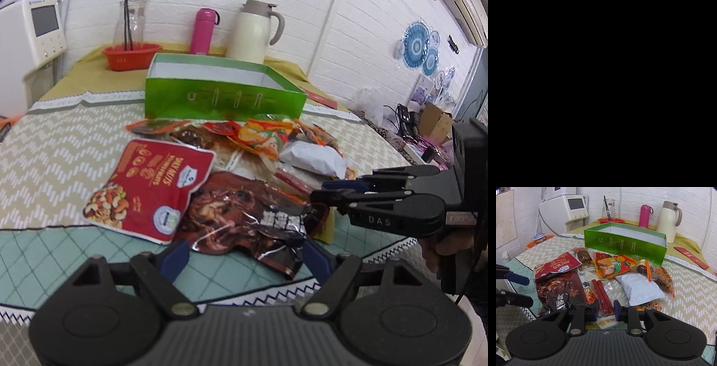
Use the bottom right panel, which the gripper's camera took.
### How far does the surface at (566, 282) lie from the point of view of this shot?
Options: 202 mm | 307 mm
202 mm

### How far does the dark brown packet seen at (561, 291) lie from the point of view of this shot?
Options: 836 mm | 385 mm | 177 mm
177 mm

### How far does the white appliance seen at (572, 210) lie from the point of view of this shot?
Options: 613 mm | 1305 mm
613 mm

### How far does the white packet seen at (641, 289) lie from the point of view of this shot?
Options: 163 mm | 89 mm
163 mm

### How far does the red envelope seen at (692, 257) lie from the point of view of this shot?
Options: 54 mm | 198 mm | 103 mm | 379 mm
379 mm

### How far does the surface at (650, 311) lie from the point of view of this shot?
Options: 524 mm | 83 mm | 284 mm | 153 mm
83 mm

